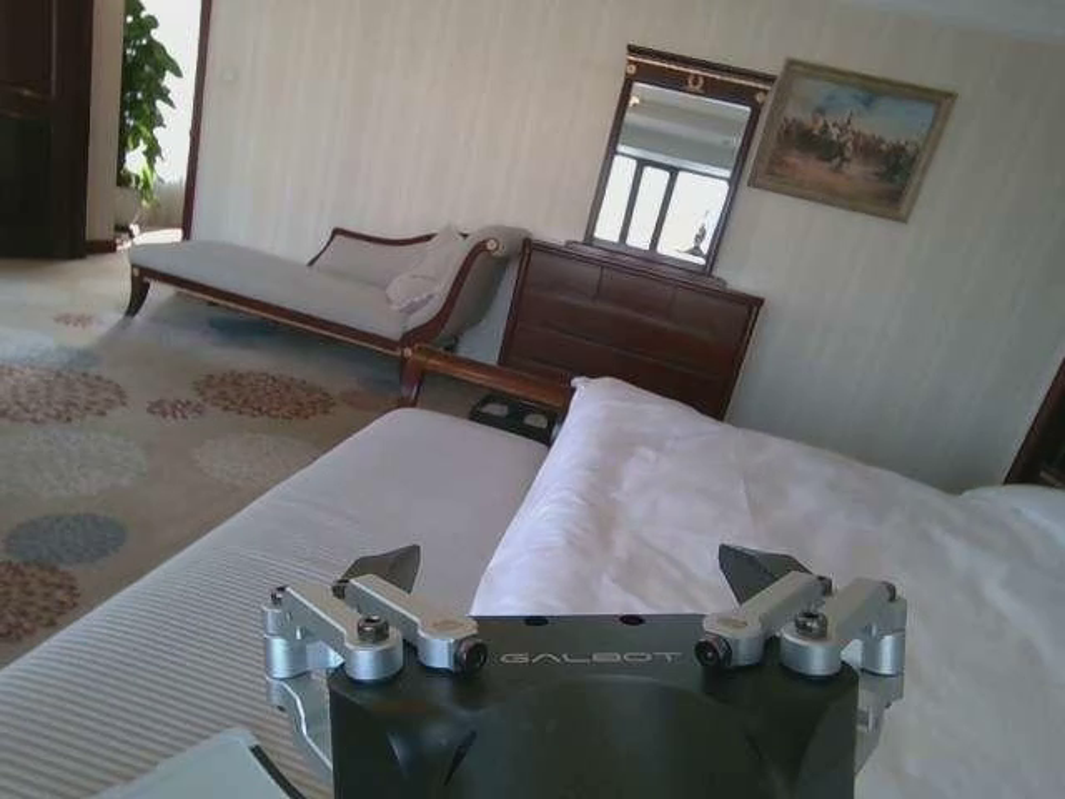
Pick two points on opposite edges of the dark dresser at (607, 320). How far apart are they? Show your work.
Physical span ≈ 113.8 cm
Edges: (513, 297), (744, 355)
Span in the image = √((744 - 513)² + (355 - 297)²) = 238 px
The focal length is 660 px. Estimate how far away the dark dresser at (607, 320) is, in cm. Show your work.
Distance from the camera = focal length · physical span / span in the image = 660 · 113.8 / 238 = 315.6 cm
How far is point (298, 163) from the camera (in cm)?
372.3
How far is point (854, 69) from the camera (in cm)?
314.2
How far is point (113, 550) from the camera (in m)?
1.581
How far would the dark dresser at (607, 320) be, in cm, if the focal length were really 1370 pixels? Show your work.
Distance from the camera = focal length · physical span / span in the image = 1370 · 113.8 / 238 = 655.1 cm
